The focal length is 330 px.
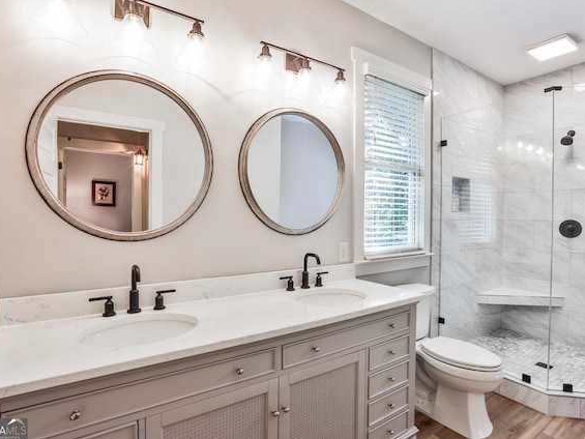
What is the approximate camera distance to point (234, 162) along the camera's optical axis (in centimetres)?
174

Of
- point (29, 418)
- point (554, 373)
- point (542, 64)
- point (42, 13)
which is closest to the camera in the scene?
point (29, 418)

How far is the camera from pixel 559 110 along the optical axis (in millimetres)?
3114

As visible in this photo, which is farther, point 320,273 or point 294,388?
point 320,273

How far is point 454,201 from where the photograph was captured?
9.72 ft

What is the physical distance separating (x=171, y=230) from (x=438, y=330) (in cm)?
237

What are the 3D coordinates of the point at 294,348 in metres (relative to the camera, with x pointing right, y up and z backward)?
(0.01, -0.52, -1.33)

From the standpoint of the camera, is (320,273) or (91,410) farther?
(320,273)

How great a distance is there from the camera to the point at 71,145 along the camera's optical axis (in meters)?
1.36

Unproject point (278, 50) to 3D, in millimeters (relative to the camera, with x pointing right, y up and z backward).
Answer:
(-82, 959, -1868)

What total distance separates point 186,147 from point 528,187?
3.39 meters

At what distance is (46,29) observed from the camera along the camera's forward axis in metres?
1.28

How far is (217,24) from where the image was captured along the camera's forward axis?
1671 millimetres

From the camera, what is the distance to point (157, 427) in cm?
103

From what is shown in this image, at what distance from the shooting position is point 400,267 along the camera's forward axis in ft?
8.14

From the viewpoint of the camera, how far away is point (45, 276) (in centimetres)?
129

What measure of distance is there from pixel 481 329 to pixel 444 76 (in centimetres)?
246

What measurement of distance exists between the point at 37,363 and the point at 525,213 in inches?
157

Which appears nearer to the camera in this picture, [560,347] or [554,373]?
[554,373]

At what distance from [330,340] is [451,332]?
1986 mm

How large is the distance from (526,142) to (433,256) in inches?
68.0

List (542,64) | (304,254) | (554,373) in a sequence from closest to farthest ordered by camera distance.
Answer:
(304,254), (554,373), (542,64)

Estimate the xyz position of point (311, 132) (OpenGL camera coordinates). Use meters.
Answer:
(0.12, 0.54, -2.05)
